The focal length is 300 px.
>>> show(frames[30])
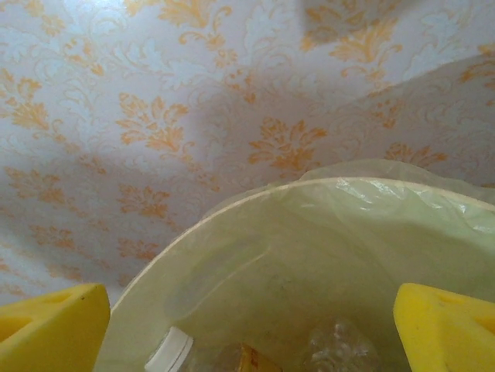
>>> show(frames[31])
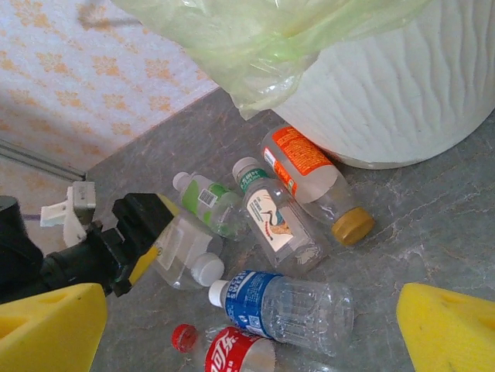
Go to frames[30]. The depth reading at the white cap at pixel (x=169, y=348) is 18.9 cm.
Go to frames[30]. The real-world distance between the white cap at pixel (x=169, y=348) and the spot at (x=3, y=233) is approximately 27.6 cm.
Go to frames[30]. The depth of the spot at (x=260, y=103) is 19.4 cm.
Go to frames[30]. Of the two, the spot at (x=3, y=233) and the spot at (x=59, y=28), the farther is the spot at (x=3, y=233).
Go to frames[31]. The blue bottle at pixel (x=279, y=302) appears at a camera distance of 28.3 cm.
